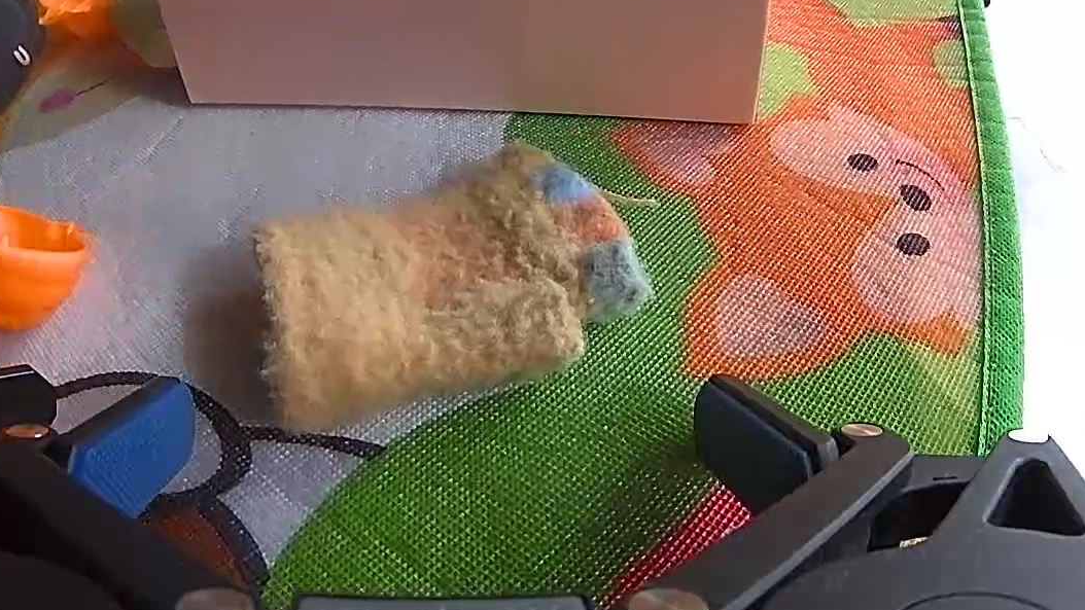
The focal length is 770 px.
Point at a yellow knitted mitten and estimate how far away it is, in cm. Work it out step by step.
Location: (421, 305)
Opposite edges: (264, 343), (626, 229)
Size in the image = √((626 − 264)² + (343 − 229)²) = 380 px
True size ≈ 8.5 cm
Distance from the camera = focal length × true size / size in the image = 770 × 8.5 / 380 = 17.2 cm
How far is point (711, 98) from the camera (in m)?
0.21
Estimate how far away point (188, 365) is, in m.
0.18
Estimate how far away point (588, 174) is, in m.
0.21
